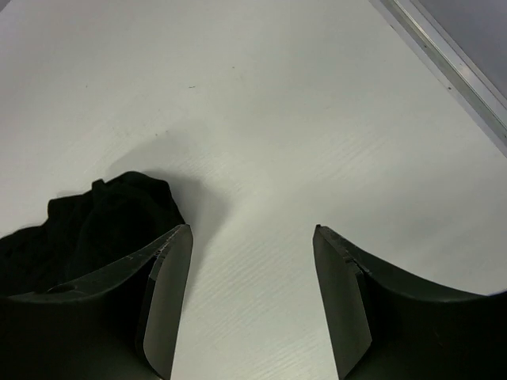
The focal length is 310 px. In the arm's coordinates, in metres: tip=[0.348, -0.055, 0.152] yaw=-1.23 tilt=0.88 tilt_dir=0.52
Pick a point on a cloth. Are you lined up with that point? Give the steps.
Cloth: pixel (92, 229)
Spot straight below the gripper: (287, 210)
Error right in the picture ≈ -0.147 m
Error up in the picture ≈ -0.010 m
Picture right, in the arm's axes = (cos(yaw), sin(yaw)) = (cos(-1.23), sin(-1.23)) = (0.334, -0.942)
Picture up, in the arm's axes = (-sin(yaw), cos(yaw)) = (0.942, 0.334)
Move = error right × picture right + error up × picture up = -0.147 × (0.334, -0.942) + (-0.010) × (0.942, 0.334) = (-0.059, 0.135) m
New position = tip + move = (0.348, -0.055) + (-0.059, 0.135) = (0.289, 0.080) m
Length of the move = √((-0.059)² + 0.135²) = 0.147 m
Lined up (within 0.02 m)? 0.147 ≥ 0.02, so no
